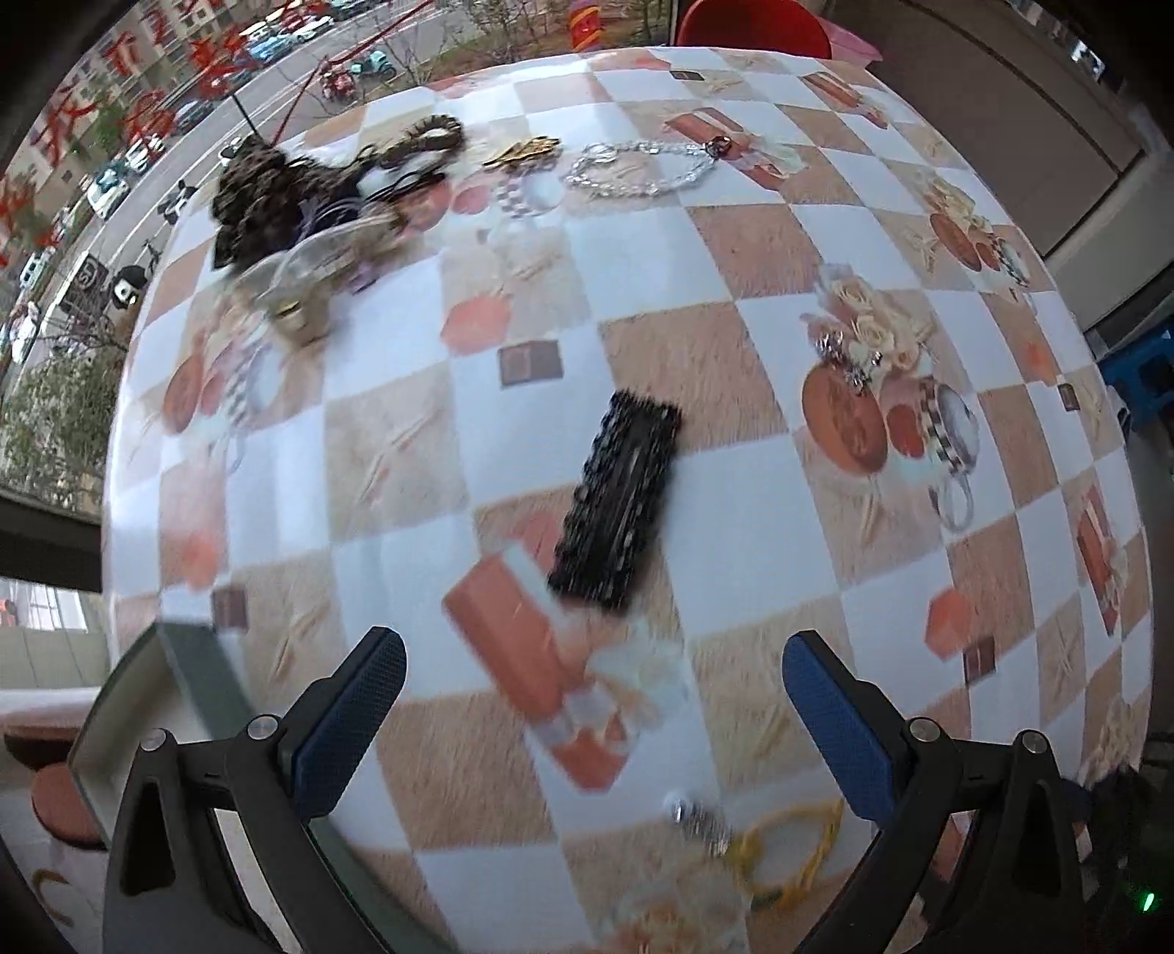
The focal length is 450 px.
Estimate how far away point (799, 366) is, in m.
0.17
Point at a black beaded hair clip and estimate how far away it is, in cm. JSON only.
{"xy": [609, 525], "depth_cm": 15.5}
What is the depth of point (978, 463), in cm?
16.4
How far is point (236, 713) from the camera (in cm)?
13.1
